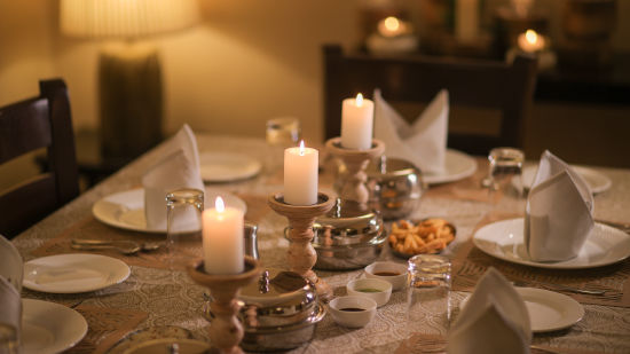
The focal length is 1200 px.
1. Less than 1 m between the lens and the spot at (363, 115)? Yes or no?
No
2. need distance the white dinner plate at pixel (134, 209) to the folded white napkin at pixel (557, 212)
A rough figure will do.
0.8 m
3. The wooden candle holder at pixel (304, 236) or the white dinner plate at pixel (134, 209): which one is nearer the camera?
The wooden candle holder
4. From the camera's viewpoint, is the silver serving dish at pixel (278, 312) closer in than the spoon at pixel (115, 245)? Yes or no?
Yes
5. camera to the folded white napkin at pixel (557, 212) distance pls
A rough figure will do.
2.0 m
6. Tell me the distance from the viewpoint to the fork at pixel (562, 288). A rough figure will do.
2.0 m
